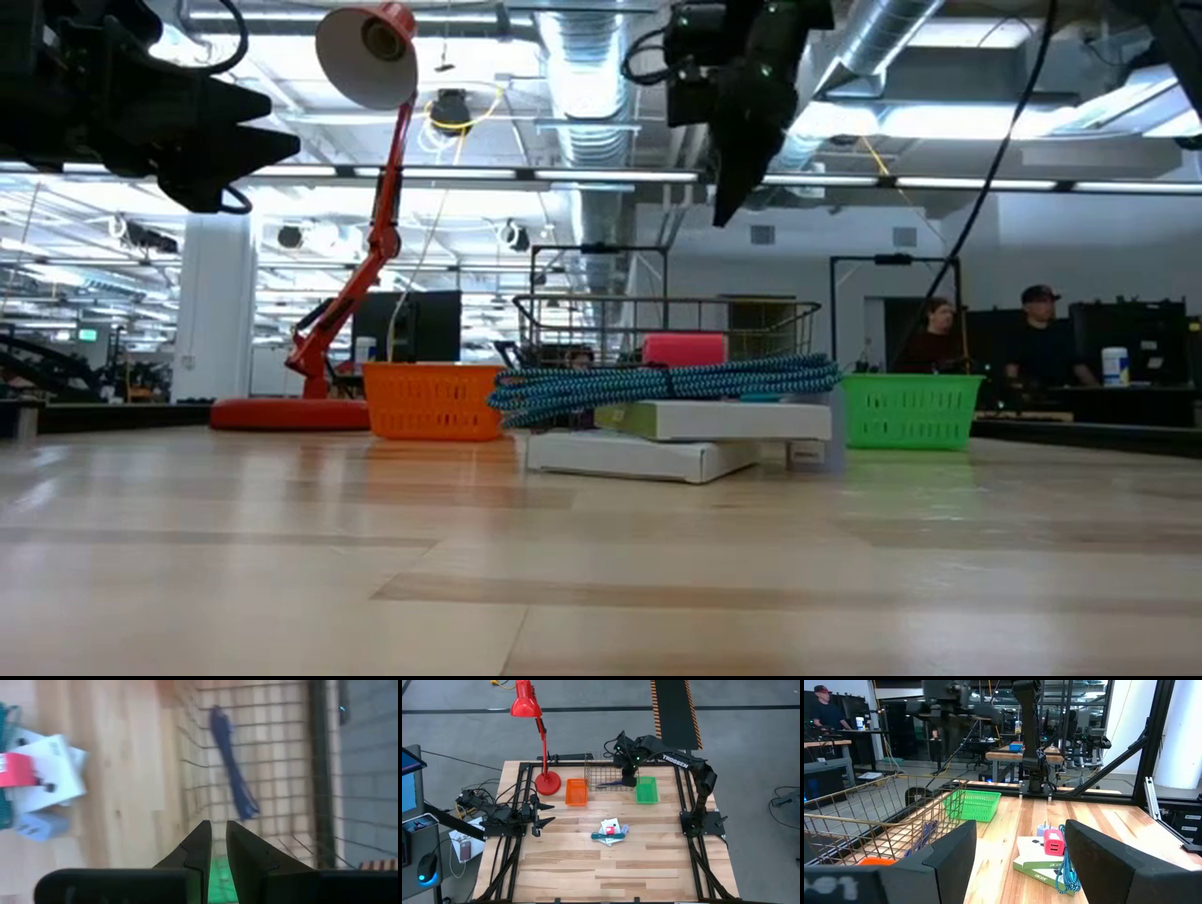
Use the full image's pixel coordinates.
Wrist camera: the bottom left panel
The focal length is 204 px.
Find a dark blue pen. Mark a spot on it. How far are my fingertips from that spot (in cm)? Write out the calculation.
Where the fingertips would meet: at (219, 827), depth ≈ 10.9 cm
Dark blue pen: at (231, 771), depth ≈ 30.6 cm
Ahead = object depth - fingertip depth = 30.6 - 10.9 = 19.7 cm
Right of the fingertips ≈ 3.7 cm
Down from the fingertips ≈ -5.1 cm
Distance = √(ahead² + right² + down²) = √(19.7² + 3.7² + (-5.1)²) = 20.7 cm
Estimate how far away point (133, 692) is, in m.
0.29
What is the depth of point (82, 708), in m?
0.29
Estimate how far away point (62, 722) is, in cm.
29.3
